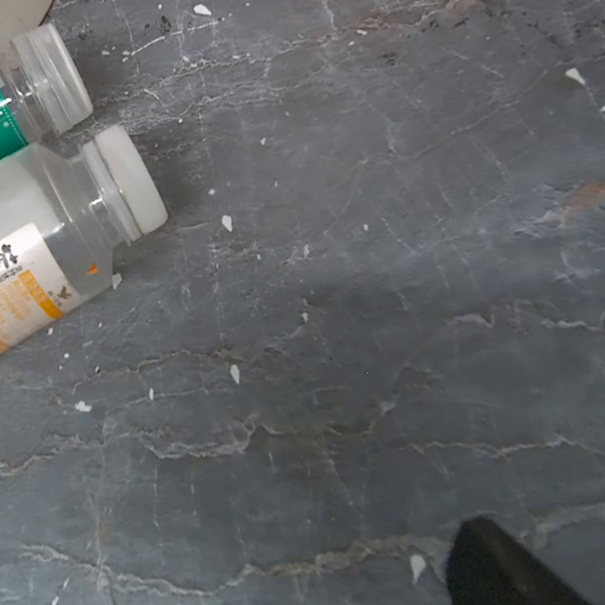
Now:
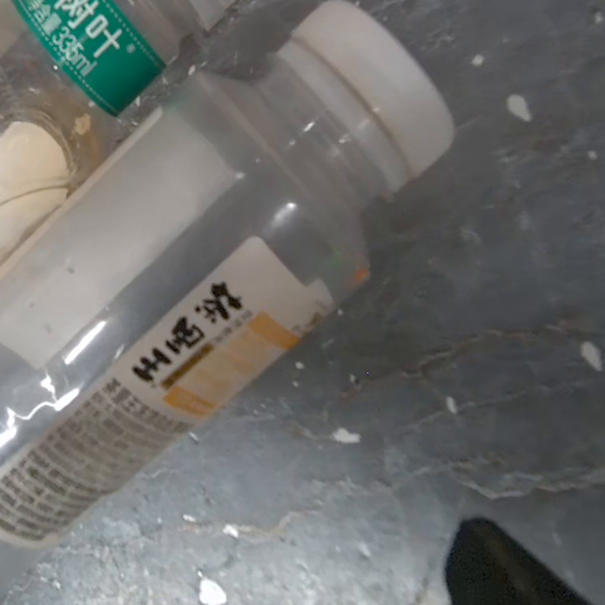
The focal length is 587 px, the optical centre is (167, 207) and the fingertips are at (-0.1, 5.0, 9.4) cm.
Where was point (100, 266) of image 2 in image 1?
out of view
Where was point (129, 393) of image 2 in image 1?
out of view
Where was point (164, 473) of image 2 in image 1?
out of view
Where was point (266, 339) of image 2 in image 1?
[30, 293]
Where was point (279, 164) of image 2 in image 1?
[59, 200]
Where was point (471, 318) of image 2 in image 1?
[174, 340]
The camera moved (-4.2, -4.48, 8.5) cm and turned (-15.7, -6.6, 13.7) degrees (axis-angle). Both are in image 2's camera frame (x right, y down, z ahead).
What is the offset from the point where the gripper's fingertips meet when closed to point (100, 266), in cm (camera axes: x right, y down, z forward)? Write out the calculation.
Same point in image 1: out of view, so can't triangulate
Depth ≈ 11.8 cm
Right of the camera = (x - centre x) × depth / focal length = (100 - 167) × 11.8 / 587 = -1.3 cm
Down from the camera = (y - centre y) × depth / focal length = (266 - 207) × 11.8 / 587 = 1.2 cm
From the fingertips = (right, down, depth) - fingertips = (-1.3, 1.2, 11.8) - (-0.1, 5.0, 9.4) = (-1.2, -3.8, 2.4) cm
Between the fingers? no
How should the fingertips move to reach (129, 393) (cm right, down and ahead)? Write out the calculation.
Same point in image 1: out of view, so can't triangulate
Depth ≈ 11.5 cm
Right of the camera ≈ -0.7 cm
Down from the camera ≈ 3.4 cm
From the fingertips = (right, down, depth) - fingertips = (-0.7, 3.4, 11.5) - (-0.1, 5.0, 9.4) = (-0.6, -1.6, 2.1) cm
Between the fingers? no
